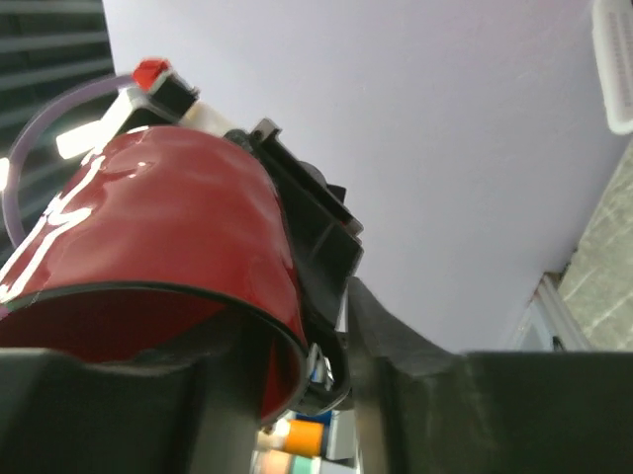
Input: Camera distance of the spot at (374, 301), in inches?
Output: 4.4 in
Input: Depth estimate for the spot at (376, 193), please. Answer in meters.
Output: 0.737 m
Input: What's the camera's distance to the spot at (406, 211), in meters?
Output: 0.747 m
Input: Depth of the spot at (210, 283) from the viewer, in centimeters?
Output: 9.5 cm
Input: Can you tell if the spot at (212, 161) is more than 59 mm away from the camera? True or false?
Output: true
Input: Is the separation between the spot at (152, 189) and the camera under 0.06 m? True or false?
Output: false
